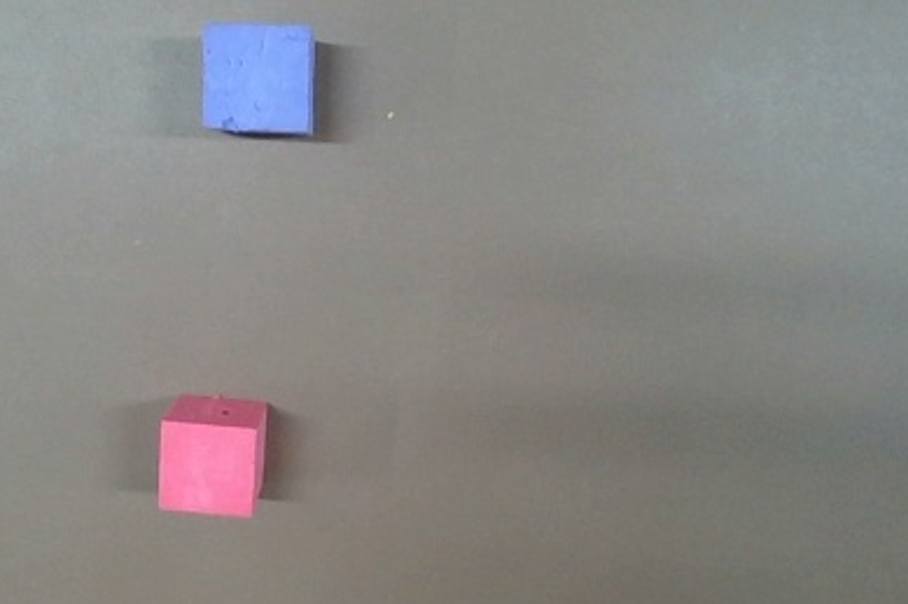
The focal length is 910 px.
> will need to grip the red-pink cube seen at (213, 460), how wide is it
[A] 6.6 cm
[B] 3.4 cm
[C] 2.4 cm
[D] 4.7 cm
A
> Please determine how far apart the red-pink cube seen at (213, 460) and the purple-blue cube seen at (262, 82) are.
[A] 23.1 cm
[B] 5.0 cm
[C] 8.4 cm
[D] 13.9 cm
A
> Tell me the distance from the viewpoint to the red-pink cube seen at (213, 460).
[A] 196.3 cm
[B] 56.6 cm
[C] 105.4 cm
B
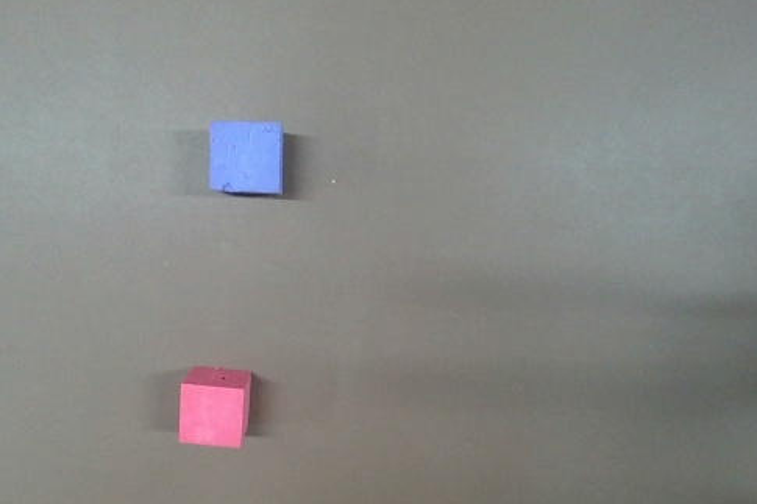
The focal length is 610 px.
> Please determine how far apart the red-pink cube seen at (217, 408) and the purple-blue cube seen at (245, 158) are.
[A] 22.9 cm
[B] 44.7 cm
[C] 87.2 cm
A
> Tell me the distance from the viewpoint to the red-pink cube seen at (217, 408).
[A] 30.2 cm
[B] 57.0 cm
B
